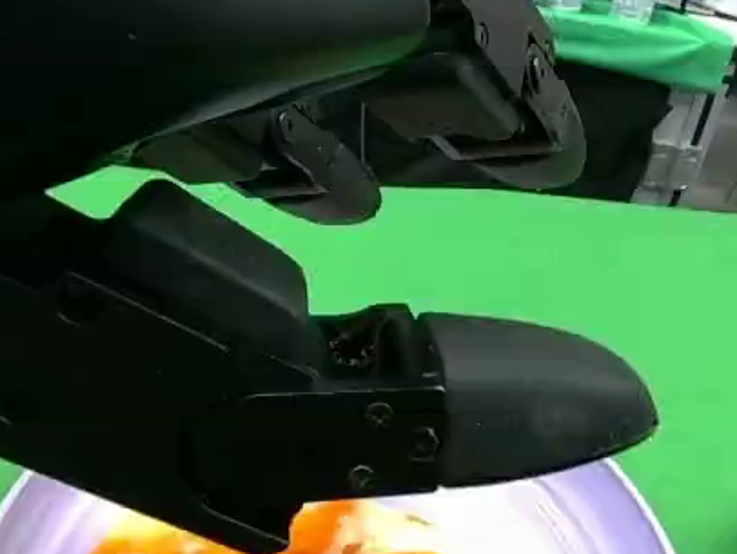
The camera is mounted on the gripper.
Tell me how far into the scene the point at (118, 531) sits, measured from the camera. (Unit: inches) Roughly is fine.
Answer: 8 inches
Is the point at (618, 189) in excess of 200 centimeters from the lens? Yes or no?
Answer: no
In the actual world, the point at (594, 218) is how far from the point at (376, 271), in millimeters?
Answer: 196 millimeters
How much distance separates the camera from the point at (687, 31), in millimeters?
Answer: 828 millimeters
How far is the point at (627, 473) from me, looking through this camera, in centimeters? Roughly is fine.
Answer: 28 centimeters
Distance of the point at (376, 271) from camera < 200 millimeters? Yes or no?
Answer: no
